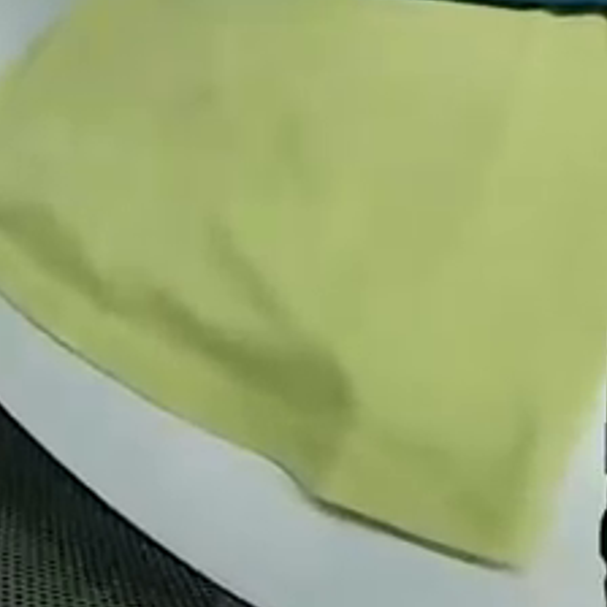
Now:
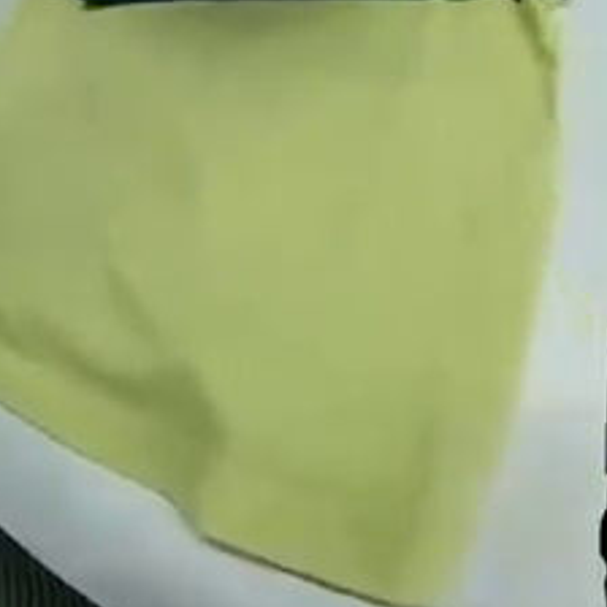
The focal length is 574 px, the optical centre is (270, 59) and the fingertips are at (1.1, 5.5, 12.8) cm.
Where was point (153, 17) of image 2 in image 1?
out of view
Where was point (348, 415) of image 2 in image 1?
[459, 390]
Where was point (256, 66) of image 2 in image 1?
[359, 57]
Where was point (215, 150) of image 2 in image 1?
[320, 136]
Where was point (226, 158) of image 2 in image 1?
[334, 143]
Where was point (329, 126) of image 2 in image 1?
[435, 122]
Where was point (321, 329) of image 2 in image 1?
[434, 310]
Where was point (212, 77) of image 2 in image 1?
[314, 62]
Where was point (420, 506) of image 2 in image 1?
[520, 475]
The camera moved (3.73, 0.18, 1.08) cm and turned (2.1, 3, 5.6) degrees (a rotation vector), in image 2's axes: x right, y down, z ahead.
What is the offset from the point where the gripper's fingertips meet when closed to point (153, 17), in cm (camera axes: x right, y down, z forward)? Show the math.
Match in image 1: out of view, so can't triangulate
Estimated depth: about 31.7 cm
Right of the camera = (x - centre x) * depth / focal length = (153 - 270) * 31.7 / 574 = -6.5 cm
Down from the camera = (y - centre y) * depth / focal length = (17 - 59) * 31.7 / 574 = -2.3 cm
Offset = (right, down, depth) - fingertips = (-6.5, -2.3, 31.7) - (1.1, 5.5, 12.8) = (-7.6, -7.8, 18.9) cm
Is that point where the fingertips would close? no
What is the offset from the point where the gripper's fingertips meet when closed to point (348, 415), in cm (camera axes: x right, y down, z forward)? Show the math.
Match in image 1: (459, 390)
Lens distortion: too large to triangulate
Estimated depth: about 13.9 cm
Right of the camera: about 2.2 cm
Down from the camera: about 10.1 cm
Offset = (right, down, depth) - fingertips = (2.2, 10.1, 13.9) - (1.1, 5.5, 12.8) = (1.1, 4.6, 1.1) cm
Is that point where the fingertips would close? no
